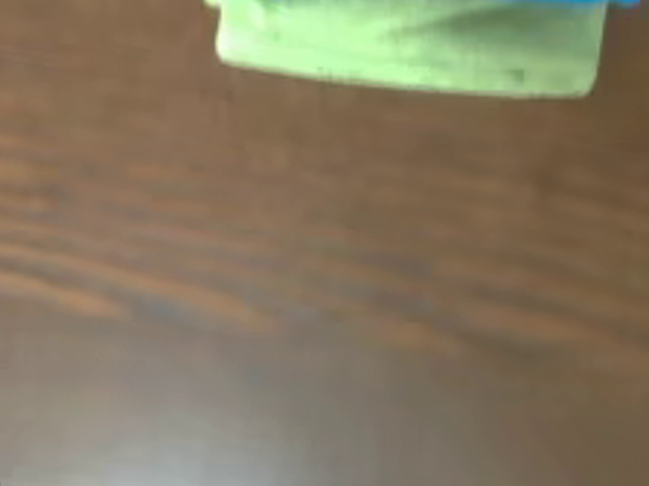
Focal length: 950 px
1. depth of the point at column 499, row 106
376 mm.
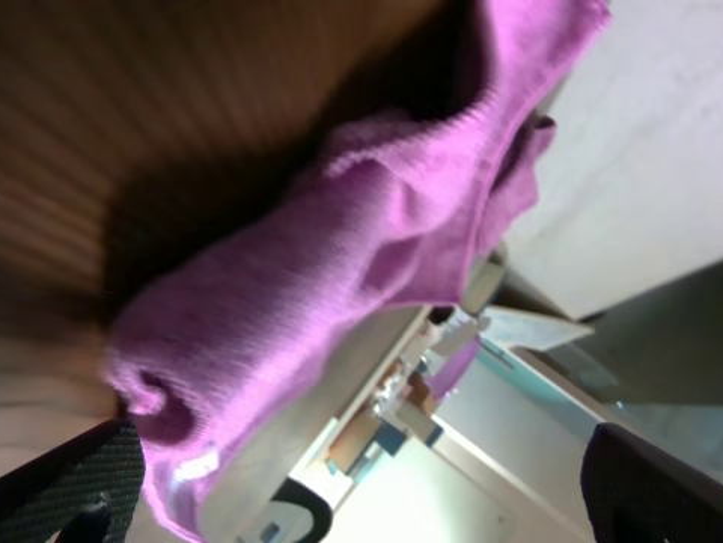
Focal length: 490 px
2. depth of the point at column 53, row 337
98 mm.
